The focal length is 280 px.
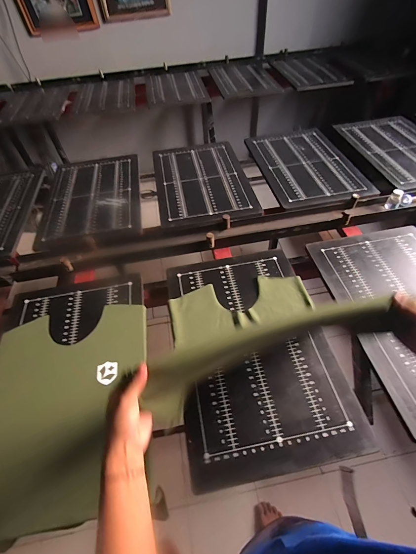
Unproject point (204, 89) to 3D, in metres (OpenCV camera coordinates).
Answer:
(-0.020, -1.166, 1.717)

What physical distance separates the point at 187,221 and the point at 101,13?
168.5 cm

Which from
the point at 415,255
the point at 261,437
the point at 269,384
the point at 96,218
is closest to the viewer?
the point at 261,437

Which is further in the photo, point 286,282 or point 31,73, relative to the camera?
point 31,73

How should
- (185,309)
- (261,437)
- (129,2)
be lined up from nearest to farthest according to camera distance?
(261,437), (185,309), (129,2)

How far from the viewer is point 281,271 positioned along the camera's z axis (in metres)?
0.86

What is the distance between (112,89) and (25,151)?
3.136 feet

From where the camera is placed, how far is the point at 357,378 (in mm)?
1071

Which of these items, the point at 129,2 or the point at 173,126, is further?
the point at 173,126

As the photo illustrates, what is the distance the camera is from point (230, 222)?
970mm

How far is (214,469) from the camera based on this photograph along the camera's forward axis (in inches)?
22.07

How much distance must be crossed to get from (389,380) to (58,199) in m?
1.29

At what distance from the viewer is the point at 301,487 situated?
1128 millimetres

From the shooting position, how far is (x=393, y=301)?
44.3cm

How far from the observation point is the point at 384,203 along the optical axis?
987 mm

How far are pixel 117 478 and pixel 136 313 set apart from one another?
0.48 metres

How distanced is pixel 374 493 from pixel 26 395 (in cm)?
137.8

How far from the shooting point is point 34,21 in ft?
5.49

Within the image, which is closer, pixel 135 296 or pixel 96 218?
pixel 135 296

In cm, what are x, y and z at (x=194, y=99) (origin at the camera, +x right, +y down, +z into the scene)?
(-8.2, -106.6, 165.7)

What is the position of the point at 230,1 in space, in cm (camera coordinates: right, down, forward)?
(14.1, -172.8, 173.2)

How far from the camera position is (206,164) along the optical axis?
4.114 feet

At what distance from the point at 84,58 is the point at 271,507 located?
269.0cm
